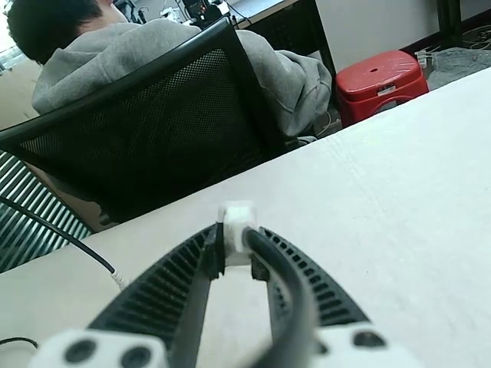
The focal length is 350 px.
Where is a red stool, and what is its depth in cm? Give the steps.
Location: (380, 77)
Endpoints: (337, 101), (420, 65)
Size in pixels = √((420 - 337)² + (101 - 65)²) = 90 px
Real size ≈ 23.1 cm
Depth = focal length × real size / size in pixels = 350 × 23.1 / 90 = 89.8 cm
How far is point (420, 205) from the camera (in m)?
0.321
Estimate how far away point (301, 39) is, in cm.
123.1
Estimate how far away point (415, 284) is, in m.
0.267
